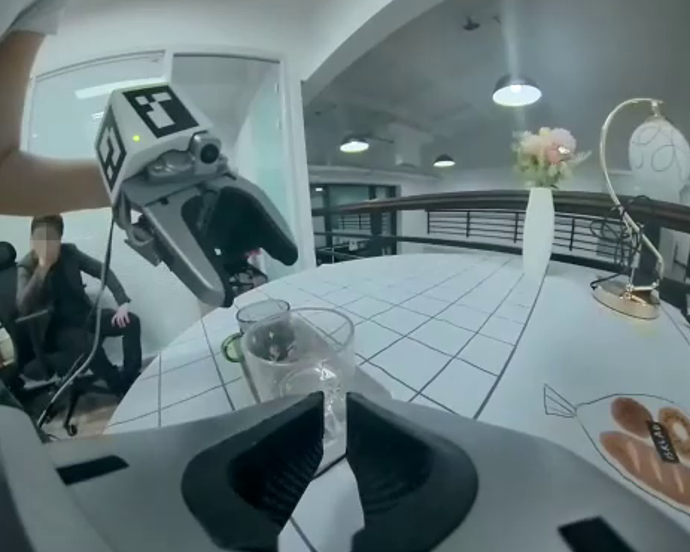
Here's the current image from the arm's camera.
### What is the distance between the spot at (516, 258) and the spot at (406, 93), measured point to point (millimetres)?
4077 mm

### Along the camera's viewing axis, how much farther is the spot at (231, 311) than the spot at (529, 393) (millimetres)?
220 mm

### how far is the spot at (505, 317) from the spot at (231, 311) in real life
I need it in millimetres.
450 mm

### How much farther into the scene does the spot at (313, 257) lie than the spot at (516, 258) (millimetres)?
1344 mm

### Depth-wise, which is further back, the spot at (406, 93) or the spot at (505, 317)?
the spot at (406, 93)

